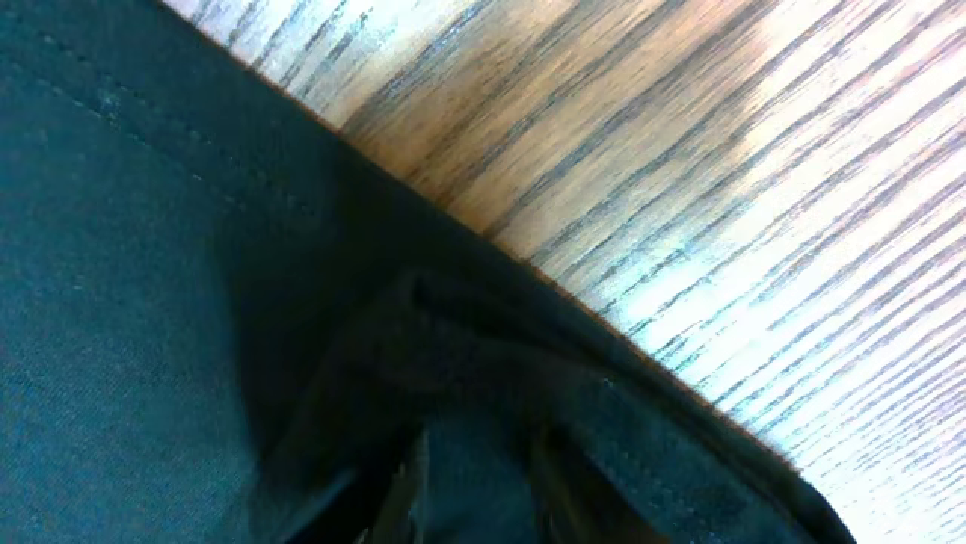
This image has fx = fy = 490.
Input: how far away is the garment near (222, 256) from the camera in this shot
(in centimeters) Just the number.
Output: 8.0
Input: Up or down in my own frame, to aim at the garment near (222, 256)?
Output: up
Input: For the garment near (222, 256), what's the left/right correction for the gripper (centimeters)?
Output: left: 4.2
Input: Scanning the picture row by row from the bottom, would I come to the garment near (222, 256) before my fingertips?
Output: no
